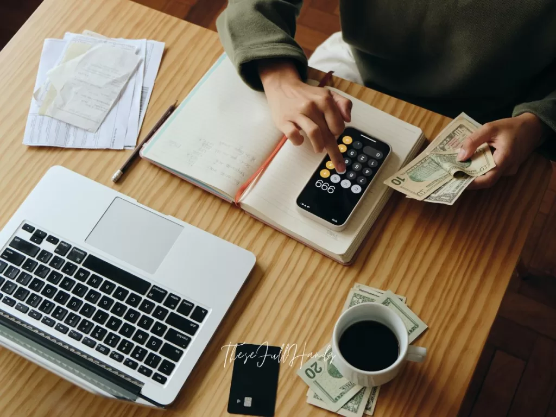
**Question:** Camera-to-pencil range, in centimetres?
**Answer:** 106.8 cm

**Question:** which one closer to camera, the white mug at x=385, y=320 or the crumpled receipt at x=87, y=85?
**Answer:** the white mug

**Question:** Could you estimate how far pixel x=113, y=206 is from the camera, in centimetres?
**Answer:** 101.8 cm

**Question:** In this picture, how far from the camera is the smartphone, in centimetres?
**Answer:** 98.8 cm

